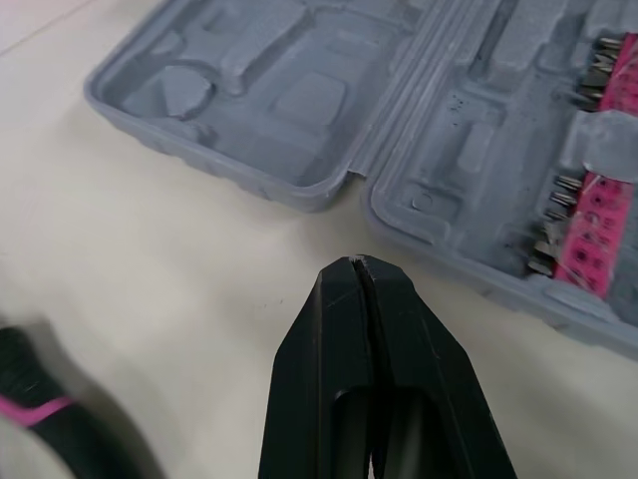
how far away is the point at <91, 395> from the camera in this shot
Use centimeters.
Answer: Approx. 13.2 cm.
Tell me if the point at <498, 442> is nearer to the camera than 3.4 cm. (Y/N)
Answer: N.
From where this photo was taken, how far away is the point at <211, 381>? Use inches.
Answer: Approx. 5.2 in.
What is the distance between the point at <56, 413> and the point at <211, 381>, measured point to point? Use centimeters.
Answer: Approx. 4.7 cm.
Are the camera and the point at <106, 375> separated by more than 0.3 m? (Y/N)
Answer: N.
